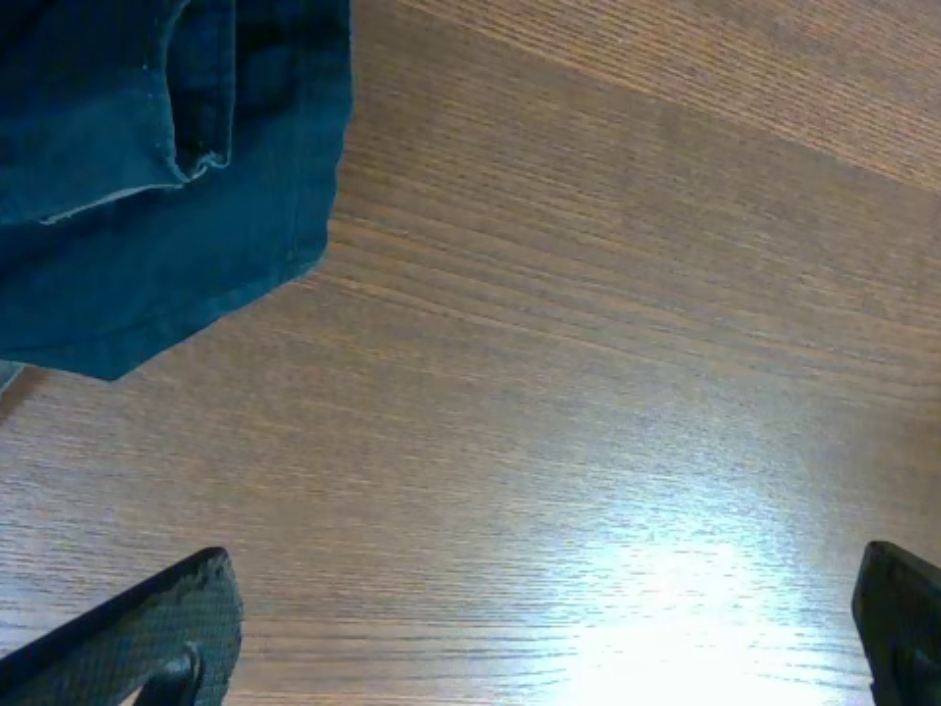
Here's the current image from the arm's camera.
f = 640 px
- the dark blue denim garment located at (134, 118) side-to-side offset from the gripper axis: 0.077 metres left
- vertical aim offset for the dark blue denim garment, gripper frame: 0.060 metres up
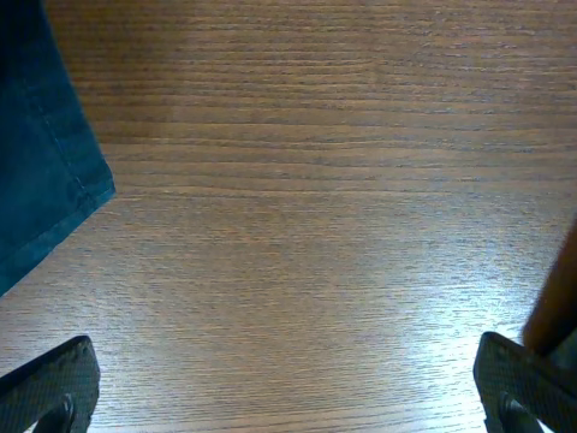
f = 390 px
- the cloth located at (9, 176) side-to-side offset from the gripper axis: 0.085 metres left
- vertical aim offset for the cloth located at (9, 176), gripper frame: 0.031 metres up
